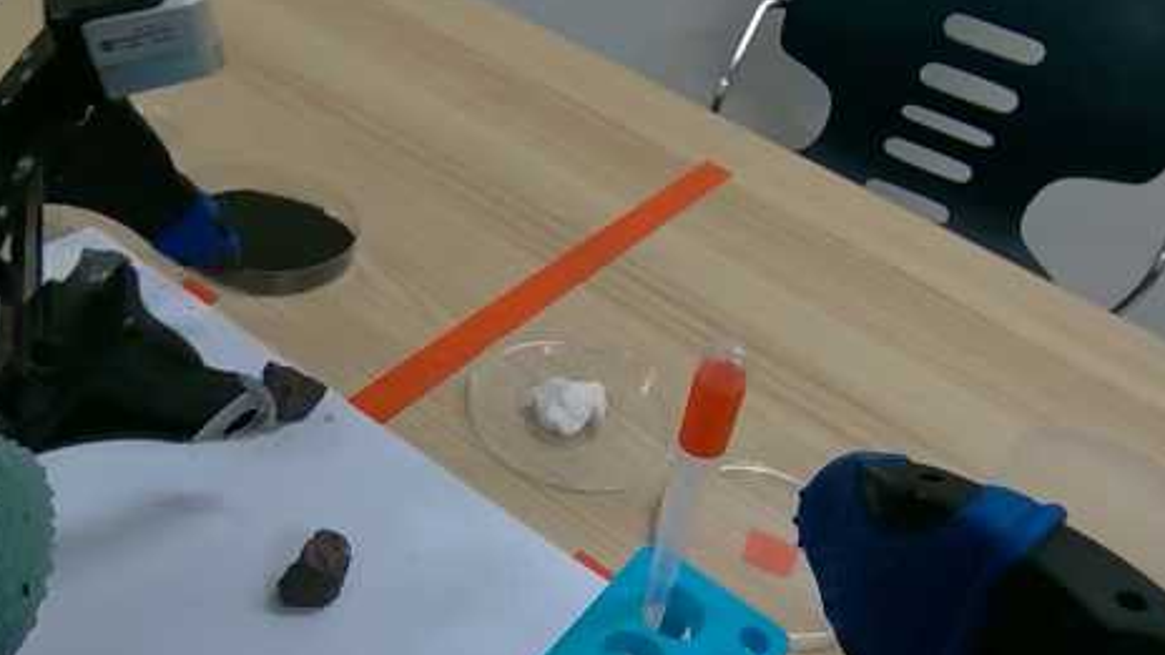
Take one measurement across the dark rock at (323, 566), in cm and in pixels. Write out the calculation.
Physical span ~ 3.0 cm
Endpoints: (291, 609), (344, 540)
Apparent span = sqrt((344 - 291)**2 + (609 - 540)**2) = 87 px
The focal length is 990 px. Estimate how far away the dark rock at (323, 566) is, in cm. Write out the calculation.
Distance = focal length * physical span / apparent span = 990 * 3.0 / 87 = 34.1 cm
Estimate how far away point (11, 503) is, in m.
0.10
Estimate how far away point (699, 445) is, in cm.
22.6
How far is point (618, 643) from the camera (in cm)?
26.9
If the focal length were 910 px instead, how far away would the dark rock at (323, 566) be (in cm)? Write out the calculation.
Distance = focal length * physical span / apparent span = 910 * 3.0 / 87 = 31.4 cm
